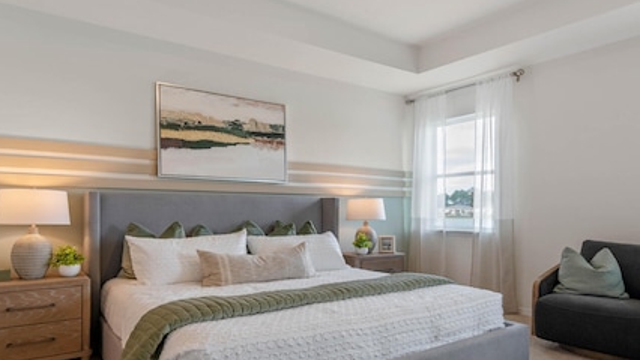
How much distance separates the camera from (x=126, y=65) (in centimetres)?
369

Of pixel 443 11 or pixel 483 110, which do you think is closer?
pixel 443 11

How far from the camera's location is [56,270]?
3.21 meters

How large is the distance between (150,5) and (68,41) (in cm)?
79

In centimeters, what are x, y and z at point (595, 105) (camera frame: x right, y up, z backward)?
(252, 67, -394)

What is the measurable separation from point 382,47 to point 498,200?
6.54ft

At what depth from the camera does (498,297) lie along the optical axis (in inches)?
107

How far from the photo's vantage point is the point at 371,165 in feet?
17.5

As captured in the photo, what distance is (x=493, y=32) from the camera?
13.2 ft

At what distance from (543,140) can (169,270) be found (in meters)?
3.68

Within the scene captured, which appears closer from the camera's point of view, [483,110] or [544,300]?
[544,300]

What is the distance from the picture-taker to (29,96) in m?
3.29

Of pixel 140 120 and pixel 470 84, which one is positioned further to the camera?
pixel 470 84

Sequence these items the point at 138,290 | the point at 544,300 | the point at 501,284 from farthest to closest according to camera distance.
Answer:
1. the point at 501,284
2. the point at 544,300
3. the point at 138,290

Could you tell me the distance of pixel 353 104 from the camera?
5169 millimetres

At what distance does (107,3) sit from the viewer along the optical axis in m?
3.19

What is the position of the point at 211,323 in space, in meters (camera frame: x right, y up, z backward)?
(-0.48, -0.64, -1.90)

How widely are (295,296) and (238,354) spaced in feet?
2.00

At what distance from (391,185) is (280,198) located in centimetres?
175

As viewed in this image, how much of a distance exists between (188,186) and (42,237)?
1.20 m

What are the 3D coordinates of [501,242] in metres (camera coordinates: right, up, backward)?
(1.89, -0.66, -4.44)

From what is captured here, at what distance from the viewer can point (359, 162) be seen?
5.20m

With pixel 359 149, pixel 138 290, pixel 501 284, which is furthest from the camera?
pixel 359 149
